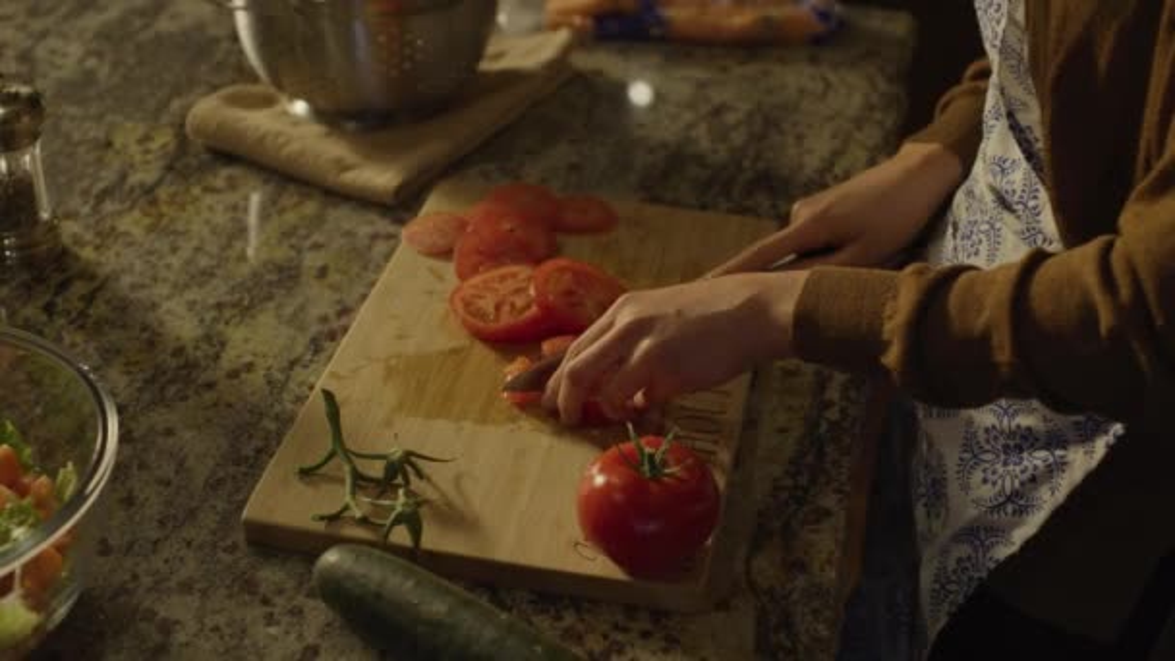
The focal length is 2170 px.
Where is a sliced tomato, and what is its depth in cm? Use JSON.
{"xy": [501, 306], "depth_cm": 137.4}
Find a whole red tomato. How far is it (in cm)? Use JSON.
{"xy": [648, 505], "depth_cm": 116.4}
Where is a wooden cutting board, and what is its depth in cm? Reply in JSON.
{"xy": [495, 437], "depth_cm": 127.9}
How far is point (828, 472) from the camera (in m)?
1.285
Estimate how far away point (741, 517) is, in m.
1.248
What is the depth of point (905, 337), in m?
1.148
